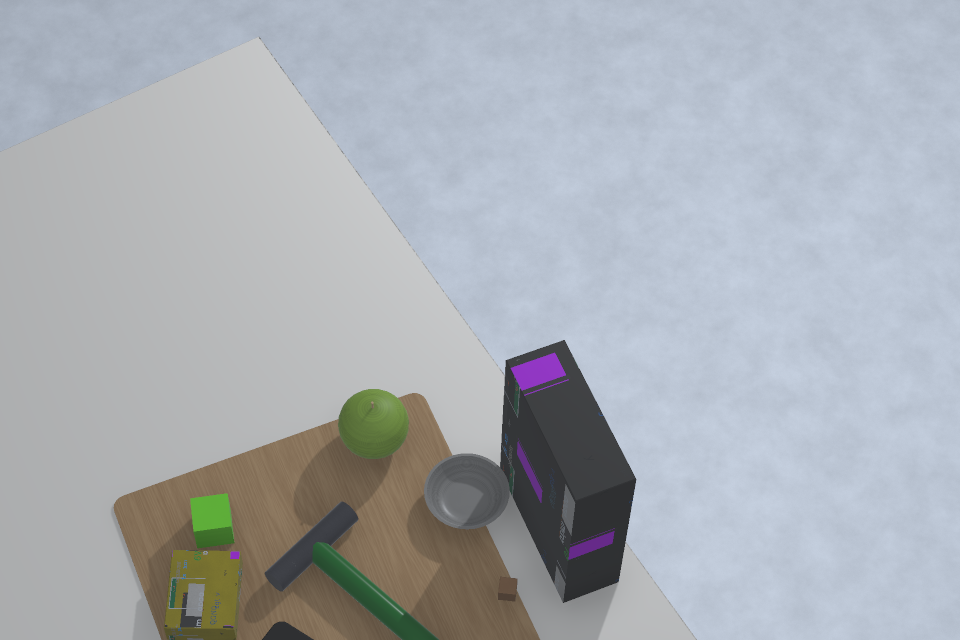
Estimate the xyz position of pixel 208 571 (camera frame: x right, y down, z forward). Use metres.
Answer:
(-0.275, 0.255, 2.041)

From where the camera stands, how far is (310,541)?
2.06m

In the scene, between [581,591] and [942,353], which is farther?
[942,353]

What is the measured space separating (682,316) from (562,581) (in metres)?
1.33

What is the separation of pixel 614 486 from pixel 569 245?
152.8cm

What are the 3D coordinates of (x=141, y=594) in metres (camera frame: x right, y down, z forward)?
(-0.346, 0.281, 2.062)

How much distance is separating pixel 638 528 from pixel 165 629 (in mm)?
1225

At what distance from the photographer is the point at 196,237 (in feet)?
7.56

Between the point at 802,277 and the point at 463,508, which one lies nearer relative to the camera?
the point at 463,508

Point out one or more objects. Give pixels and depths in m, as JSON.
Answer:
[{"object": "block", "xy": [507, 589], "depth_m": 2.049}, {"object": "bowl", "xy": [466, 491], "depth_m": 2.125}]

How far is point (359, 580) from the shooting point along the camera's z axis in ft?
6.71

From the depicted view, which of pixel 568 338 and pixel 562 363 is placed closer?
pixel 562 363

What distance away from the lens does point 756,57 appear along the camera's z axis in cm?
361.5

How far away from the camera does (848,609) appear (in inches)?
119.45

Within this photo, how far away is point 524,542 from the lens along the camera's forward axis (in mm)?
2101

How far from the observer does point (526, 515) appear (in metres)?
2.09

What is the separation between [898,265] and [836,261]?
104 mm

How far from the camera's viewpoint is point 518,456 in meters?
2.04
